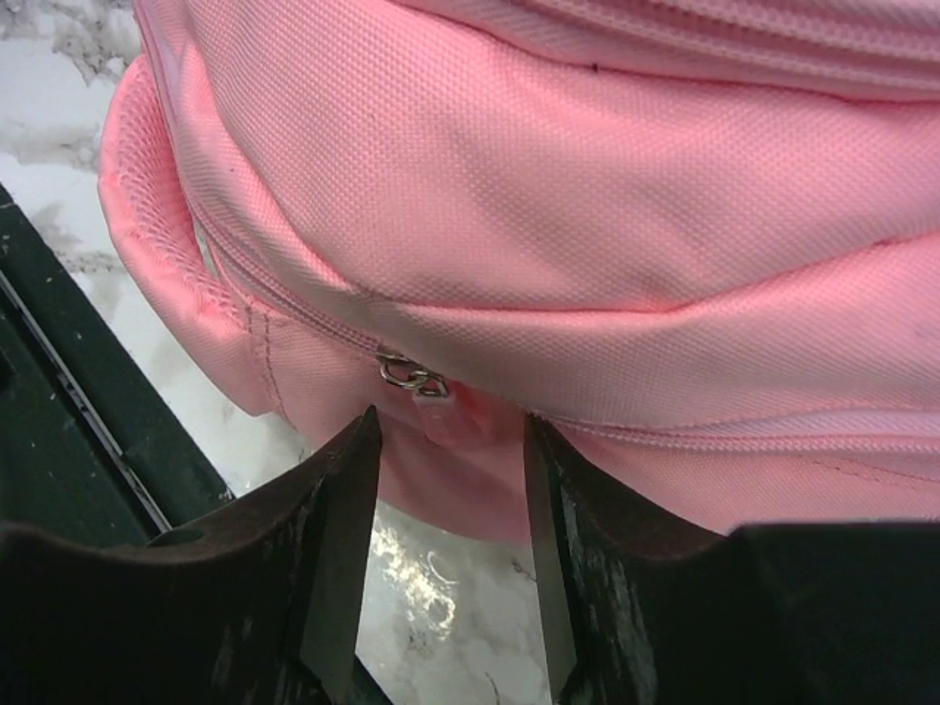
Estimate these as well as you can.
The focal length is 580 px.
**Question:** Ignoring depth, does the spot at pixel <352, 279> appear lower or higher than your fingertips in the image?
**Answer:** higher

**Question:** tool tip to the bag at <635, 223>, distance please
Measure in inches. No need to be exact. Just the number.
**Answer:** 3

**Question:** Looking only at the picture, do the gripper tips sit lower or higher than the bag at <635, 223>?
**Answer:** lower

